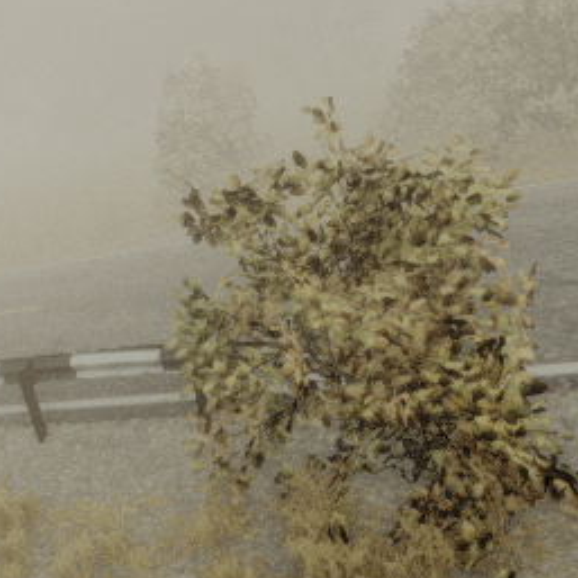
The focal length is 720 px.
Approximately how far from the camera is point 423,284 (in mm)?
4514

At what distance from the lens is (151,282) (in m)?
11.9

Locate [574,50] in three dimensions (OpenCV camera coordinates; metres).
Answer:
(5.50, -4.75, 16.29)

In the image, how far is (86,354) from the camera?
7.42 meters

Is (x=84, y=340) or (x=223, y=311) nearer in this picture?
(x=223, y=311)

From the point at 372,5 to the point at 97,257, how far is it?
31814mm

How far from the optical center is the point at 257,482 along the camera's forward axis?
617cm

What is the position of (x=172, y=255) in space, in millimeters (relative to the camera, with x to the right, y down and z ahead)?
(-2336, -635, 13763)

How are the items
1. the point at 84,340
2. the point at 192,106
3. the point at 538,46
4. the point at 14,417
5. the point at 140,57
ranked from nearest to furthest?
the point at 14,417 → the point at 84,340 → the point at 538,46 → the point at 192,106 → the point at 140,57

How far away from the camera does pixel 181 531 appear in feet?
18.2

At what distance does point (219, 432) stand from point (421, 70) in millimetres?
17486

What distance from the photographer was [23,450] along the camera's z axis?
740cm

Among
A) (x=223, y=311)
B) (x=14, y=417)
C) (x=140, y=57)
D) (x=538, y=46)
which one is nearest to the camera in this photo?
(x=223, y=311)

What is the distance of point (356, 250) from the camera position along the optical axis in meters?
4.91

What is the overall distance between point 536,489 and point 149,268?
9505mm

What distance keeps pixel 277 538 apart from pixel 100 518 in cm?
155

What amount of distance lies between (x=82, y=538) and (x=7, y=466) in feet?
6.83

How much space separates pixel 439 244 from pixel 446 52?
54.2 ft

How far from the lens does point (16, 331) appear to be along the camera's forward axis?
35.2 ft

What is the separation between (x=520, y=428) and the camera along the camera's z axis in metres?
4.24

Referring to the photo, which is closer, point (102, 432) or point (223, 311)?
point (223, 311)

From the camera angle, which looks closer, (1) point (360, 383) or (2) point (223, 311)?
(1) point (360, 383)
